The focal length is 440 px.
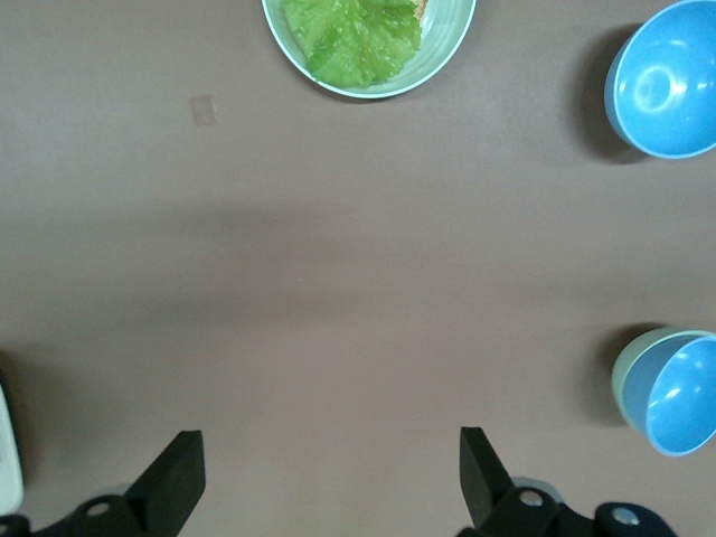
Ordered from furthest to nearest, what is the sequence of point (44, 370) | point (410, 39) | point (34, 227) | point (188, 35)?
point (44, 370), point (34, 227), point (188, 35), point (410, 39)

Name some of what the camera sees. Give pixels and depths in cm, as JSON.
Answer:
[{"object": "single green bowl", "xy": [619, 379], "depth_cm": 48.4}]

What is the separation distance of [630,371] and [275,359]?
398 mm

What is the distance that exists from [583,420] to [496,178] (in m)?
0.33

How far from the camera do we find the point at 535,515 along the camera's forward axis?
0.10m

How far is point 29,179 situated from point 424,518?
0.62 m

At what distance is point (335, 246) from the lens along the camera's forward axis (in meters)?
0.48

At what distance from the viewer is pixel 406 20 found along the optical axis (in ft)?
1.27

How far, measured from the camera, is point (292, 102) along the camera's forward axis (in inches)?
17.29

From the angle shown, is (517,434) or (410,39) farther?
(517,434)

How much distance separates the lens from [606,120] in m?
0.45

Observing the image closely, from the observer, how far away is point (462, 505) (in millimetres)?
575

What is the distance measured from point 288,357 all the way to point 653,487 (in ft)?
1.69

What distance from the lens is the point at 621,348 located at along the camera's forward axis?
0.52 meters

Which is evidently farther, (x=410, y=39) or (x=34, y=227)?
(x=34, y=227)

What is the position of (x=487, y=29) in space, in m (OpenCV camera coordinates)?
(0.124, -0.240, 0.423)

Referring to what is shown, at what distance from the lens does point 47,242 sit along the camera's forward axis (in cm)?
47.1

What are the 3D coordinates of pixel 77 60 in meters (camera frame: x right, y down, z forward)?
(-0.281, -0.211, 0.426)
